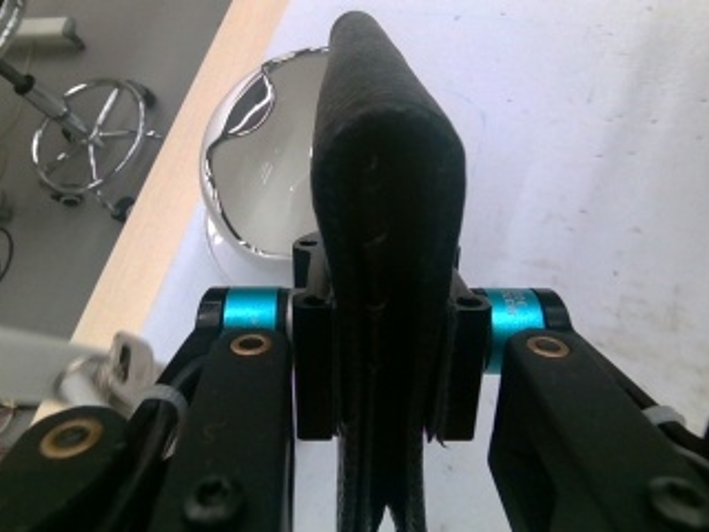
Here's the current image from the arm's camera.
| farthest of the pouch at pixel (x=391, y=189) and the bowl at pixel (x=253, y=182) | The bowl |
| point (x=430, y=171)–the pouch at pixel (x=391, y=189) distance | 0.006 meters |
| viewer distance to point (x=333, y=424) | 0.088 meters |
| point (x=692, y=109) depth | 0.326 meters |
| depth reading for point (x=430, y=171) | 0.066 meters |
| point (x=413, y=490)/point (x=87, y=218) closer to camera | Point (x=413, y=490) |
